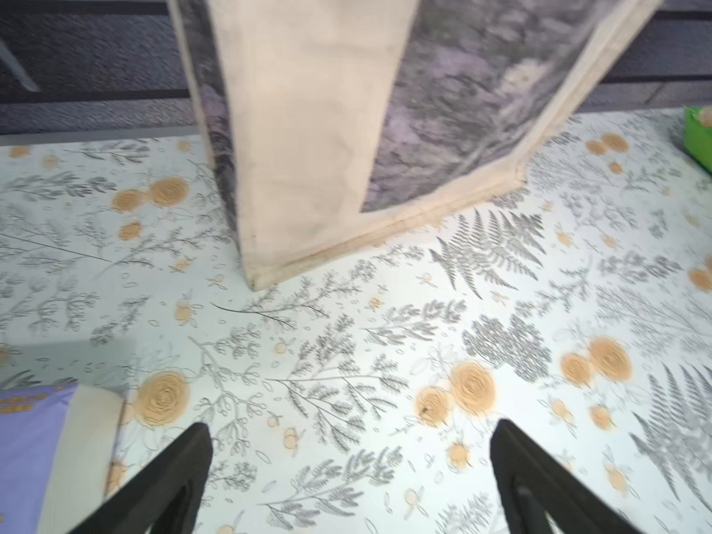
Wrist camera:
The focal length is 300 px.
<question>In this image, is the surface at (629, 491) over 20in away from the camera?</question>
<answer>nope</answer>
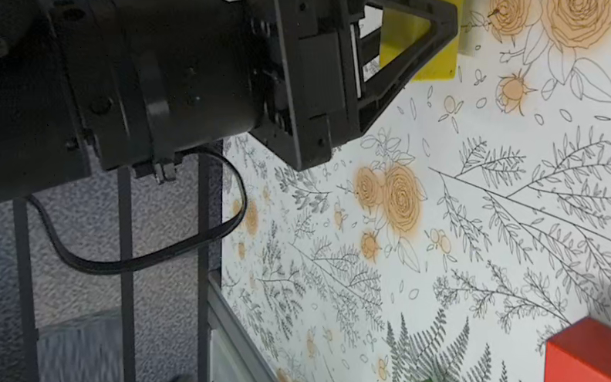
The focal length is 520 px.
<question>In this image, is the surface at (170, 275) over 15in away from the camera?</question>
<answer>yep</answer>
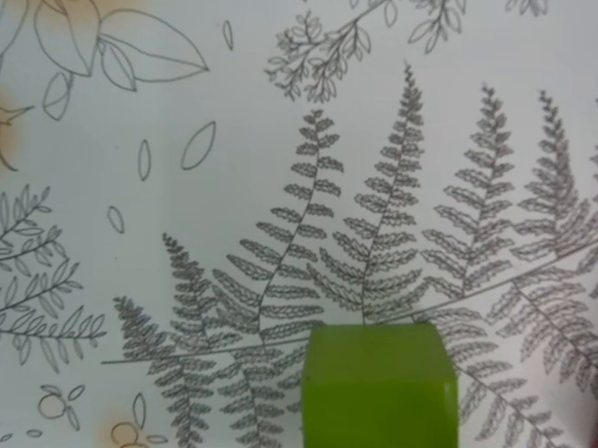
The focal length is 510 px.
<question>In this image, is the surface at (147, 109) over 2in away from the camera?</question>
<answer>yep</answer>
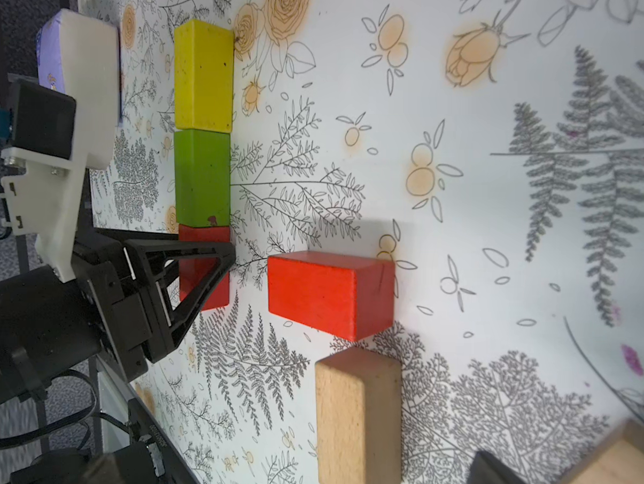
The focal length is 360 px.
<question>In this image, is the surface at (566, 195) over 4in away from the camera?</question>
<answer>yep</answer>
